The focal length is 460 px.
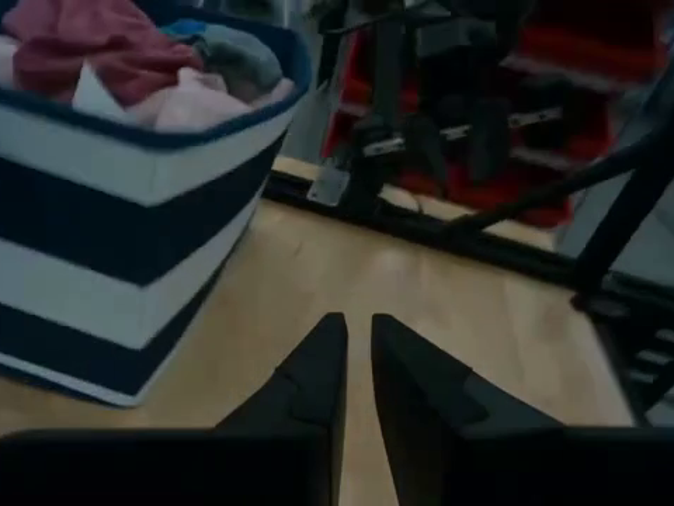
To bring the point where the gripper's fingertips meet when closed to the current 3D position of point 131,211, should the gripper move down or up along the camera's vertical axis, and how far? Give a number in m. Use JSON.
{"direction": "up", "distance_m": 0.043}

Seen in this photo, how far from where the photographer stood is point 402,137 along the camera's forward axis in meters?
0.425

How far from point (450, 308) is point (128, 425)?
0.400 metres

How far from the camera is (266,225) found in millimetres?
658

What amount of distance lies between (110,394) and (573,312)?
0.601 metres

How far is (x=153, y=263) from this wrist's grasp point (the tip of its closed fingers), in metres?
0.197

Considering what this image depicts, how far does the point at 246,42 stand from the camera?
0.410 metres

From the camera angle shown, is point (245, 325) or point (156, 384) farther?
point (245, 325)

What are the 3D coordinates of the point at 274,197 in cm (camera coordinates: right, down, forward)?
(-10.1, -8.9, 72.6)

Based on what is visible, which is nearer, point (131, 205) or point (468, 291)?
point (131, 205)

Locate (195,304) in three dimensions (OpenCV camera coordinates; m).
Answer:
(-0.127, 0.046, 0.403)

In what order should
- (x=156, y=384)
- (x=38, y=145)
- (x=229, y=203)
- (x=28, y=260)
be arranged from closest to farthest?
(x=38, y=145) < (x=28, y=260) < (x=229, y=203) < (x=156, y=384)

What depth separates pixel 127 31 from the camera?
29.6 centimetres

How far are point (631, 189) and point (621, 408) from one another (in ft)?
0.958

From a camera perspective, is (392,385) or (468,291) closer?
(392,385)

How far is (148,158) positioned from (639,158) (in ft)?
2.041

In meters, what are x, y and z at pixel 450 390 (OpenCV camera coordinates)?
(0.017, 0.021, 0.069)

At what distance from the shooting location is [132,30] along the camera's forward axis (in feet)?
0.990

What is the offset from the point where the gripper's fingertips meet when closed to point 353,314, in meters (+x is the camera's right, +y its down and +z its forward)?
(0.012, 0.052, 0.431)

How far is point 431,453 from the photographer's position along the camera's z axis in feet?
0.222

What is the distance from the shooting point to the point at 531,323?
61.3cm

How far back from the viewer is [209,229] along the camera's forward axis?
0.322 meters

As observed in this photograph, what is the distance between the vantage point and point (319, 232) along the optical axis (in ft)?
2.223

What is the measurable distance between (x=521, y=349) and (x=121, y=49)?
520mm

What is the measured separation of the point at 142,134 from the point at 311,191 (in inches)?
20.53

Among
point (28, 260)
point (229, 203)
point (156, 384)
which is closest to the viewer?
point (28, 260)

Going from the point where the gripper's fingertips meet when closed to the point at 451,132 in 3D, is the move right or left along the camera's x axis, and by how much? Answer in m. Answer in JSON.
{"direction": "right", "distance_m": 0.096}
